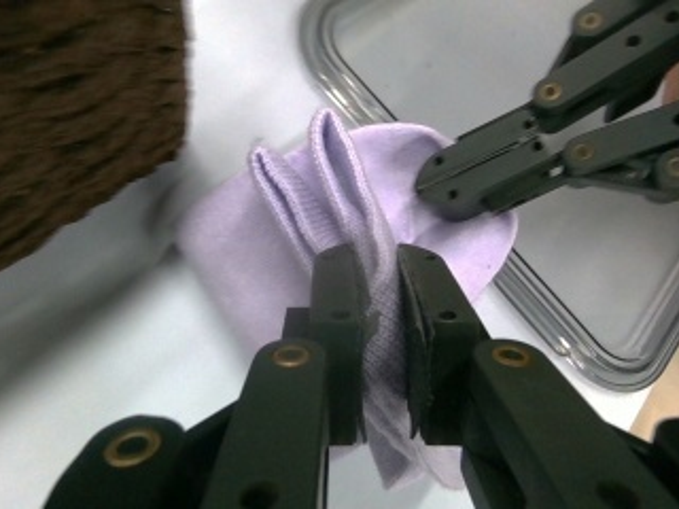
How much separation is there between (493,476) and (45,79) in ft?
0.33

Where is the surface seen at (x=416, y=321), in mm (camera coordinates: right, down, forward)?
(13, 12, 81)

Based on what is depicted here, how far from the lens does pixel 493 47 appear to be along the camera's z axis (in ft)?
0.69

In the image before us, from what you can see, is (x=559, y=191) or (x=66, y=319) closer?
(x=66, y=319)

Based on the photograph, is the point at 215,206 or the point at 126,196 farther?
the point at 126,196

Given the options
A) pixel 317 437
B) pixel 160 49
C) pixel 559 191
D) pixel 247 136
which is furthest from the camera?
pixel 559 191

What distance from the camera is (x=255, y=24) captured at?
0.17 metres

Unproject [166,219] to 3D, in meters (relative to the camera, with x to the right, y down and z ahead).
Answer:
(-0.055, -0.011, 0.145)

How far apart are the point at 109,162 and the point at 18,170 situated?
2.4 cm

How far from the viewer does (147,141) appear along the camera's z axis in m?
0.13

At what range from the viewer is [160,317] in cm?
13.7

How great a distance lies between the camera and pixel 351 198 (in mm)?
104

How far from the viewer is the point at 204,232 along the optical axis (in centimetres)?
12.1

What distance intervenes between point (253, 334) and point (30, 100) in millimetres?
74

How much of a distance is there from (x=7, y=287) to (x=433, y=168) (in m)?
0.12

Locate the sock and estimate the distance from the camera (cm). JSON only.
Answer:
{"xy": [253, 242], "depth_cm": 11.3}

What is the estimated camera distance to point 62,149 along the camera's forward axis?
0.11 m

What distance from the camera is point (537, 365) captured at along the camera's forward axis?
0.07 m
